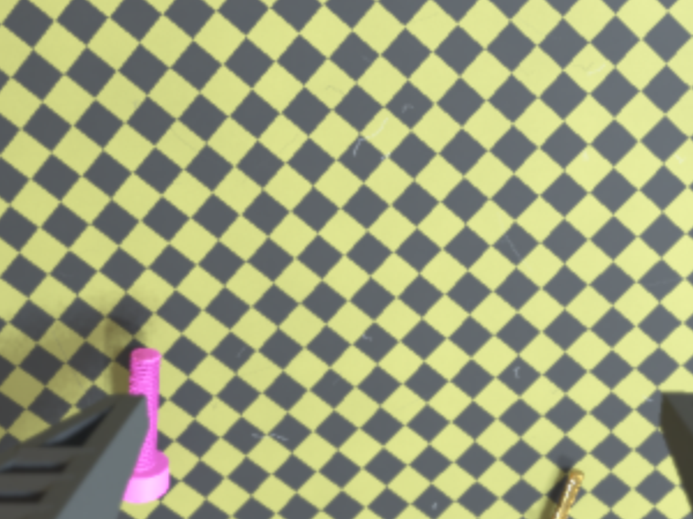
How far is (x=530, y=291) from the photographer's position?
0.807ft

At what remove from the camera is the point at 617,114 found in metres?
0.228

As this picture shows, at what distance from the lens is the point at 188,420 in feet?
0.864

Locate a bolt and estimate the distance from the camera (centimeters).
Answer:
(560, 515), 26.4 centimeters

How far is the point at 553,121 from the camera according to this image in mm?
229

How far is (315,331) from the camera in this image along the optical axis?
25.2cm

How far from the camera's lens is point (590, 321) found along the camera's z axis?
24.8cm

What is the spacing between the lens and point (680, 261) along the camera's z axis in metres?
0.241

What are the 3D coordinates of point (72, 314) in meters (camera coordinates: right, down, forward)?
(-0.074, 0.015, 0.253)

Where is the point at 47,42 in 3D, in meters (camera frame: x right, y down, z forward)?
(-0.074, -0.054, 0.228)

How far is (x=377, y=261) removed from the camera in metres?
0.245
